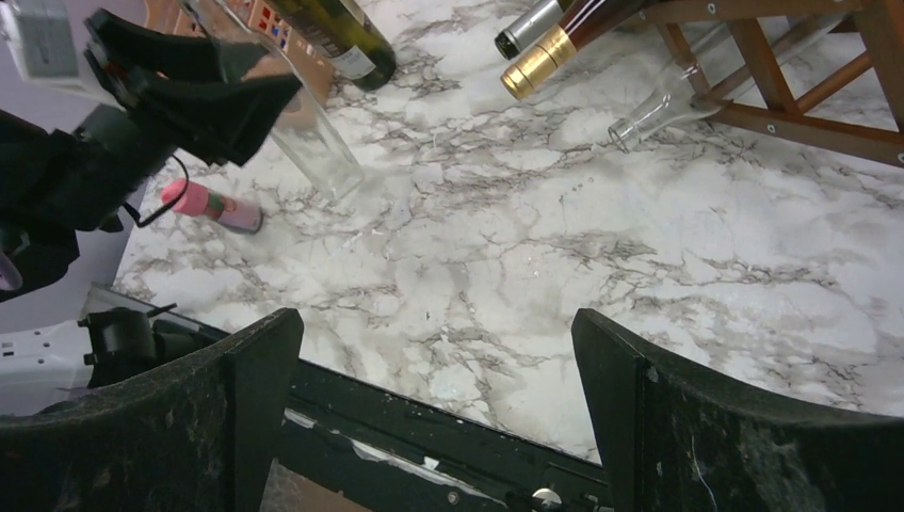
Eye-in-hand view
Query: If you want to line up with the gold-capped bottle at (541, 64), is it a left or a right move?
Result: Right.
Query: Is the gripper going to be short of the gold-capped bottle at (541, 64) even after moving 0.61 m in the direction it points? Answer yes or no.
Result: No.
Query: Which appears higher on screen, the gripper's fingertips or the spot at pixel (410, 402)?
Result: The gripper's fingertips.
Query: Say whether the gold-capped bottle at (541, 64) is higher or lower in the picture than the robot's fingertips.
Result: Higher.
